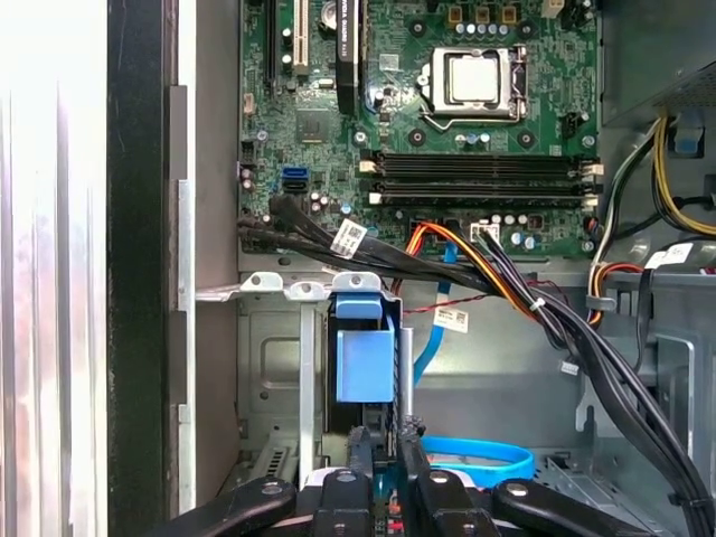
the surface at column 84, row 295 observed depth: 32 centimetres
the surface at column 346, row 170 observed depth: 30 centimetres
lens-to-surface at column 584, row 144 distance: 30 centimetres
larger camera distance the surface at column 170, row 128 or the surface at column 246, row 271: the surface at column 246, row 271
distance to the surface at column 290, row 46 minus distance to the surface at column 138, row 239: 15 centimetres
